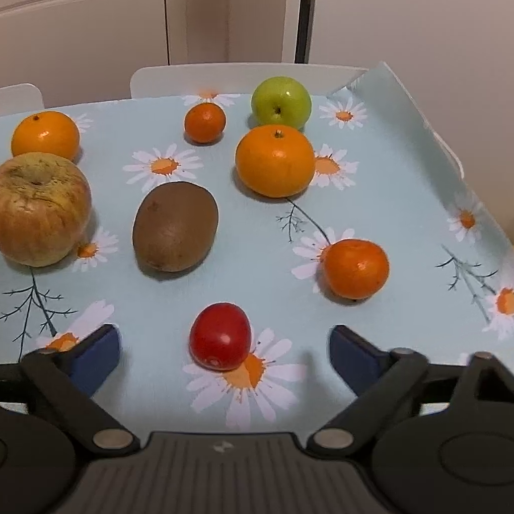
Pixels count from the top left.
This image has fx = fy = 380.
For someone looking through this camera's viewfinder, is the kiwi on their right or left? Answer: Left
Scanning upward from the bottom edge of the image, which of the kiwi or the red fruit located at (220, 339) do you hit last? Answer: The kiwi
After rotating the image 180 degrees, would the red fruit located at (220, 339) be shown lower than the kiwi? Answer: No
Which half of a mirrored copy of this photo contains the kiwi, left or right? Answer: Right
